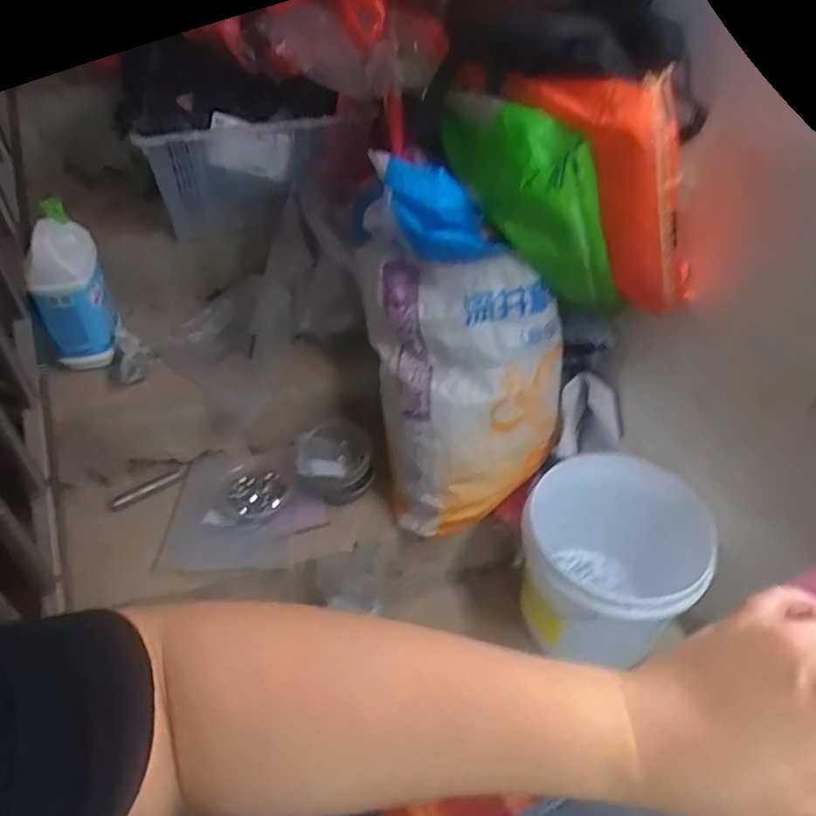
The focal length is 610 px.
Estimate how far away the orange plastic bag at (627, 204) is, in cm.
74.6
